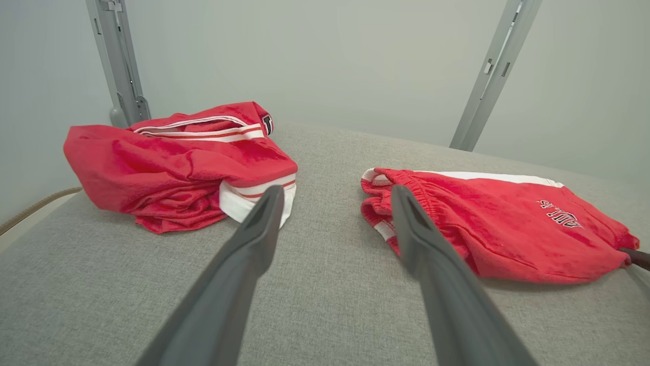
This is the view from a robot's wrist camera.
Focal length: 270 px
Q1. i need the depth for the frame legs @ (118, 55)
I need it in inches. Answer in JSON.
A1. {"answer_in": 28}

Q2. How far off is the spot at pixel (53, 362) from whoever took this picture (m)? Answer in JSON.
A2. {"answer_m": 0.17}

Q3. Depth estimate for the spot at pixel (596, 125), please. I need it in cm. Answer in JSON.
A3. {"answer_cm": 71}

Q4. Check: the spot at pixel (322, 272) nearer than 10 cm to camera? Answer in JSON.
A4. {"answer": false}

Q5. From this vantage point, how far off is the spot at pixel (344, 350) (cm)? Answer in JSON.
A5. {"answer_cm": 19}

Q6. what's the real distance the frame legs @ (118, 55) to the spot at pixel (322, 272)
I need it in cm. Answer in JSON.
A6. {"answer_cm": 85}

